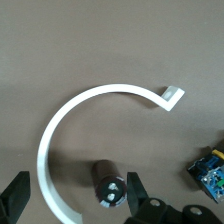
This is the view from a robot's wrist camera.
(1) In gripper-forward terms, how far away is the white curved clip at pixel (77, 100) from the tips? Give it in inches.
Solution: Approx. 1.2 inches.
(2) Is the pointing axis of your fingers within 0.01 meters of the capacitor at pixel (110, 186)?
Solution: no
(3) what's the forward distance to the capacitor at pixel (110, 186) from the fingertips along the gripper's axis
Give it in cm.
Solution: I'd say 0.7 centimeters.
